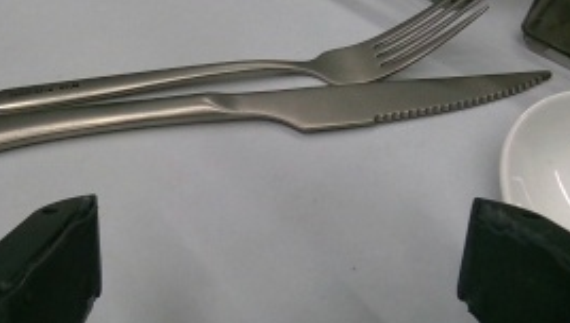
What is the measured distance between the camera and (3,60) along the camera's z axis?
0.645 ft

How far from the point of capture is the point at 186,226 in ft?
0.459

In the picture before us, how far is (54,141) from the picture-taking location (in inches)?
6.44

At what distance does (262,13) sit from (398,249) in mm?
129

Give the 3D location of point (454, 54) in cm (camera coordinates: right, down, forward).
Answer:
(6.6, -4.2, 19.2)

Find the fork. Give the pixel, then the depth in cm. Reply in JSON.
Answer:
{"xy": [230, 62], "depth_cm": 18.5}

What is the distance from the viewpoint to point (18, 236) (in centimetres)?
7.1

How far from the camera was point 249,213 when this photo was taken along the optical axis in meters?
0.143

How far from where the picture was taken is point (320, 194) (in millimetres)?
148

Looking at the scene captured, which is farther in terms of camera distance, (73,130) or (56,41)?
(56,41)

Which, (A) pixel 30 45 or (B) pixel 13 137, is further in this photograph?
(A) pixel 30 45

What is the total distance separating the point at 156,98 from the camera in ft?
0.564

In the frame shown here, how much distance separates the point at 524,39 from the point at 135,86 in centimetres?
15.5

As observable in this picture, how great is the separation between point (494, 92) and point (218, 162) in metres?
0.102

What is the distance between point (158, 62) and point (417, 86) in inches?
4.08

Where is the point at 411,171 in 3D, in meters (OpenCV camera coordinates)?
(0.040, 0.003, 0.154)

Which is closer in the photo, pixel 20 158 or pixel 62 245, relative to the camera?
pixel 62 245

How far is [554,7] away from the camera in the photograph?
18.2 cm
